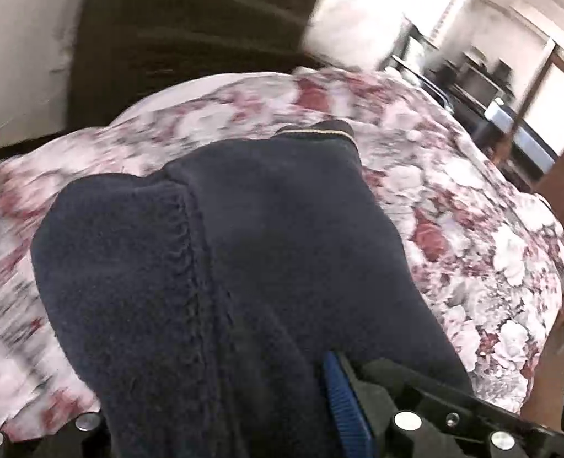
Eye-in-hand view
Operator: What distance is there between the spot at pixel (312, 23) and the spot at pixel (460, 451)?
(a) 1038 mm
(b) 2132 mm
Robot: (a) 1038 mm
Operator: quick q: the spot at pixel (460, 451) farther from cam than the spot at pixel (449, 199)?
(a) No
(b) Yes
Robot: (a) No
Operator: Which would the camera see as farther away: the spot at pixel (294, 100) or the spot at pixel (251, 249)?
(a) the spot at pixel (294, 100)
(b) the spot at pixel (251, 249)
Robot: (a) the spot at pixel (294, 100)
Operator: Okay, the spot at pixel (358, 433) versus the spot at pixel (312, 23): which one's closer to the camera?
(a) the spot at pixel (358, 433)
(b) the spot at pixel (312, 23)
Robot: (a) the spot at pixel (358, 433)
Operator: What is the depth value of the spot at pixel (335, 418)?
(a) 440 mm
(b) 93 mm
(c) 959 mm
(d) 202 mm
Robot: (b) 93 mm
